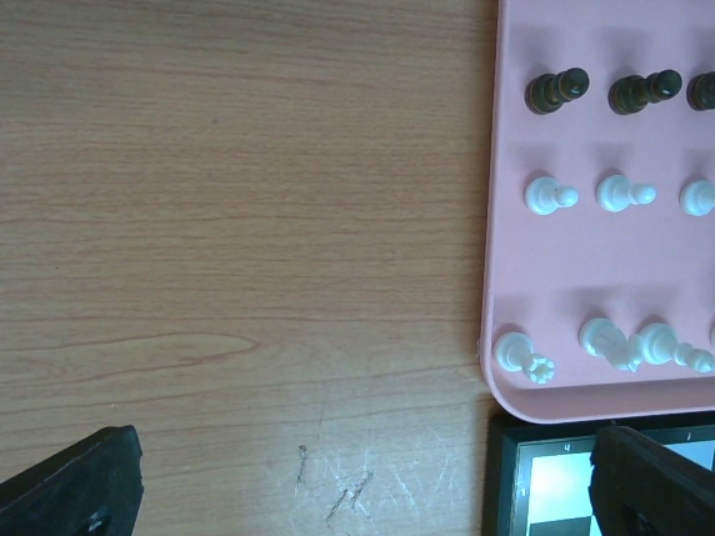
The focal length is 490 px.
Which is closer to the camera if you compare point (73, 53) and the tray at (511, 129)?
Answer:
point (73, 53)
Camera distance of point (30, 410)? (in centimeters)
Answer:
18.8
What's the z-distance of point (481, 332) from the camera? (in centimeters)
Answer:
20.8
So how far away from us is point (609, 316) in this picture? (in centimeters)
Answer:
22.4
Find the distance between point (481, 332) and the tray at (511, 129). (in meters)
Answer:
0.086
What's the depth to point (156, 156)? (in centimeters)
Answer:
18.3
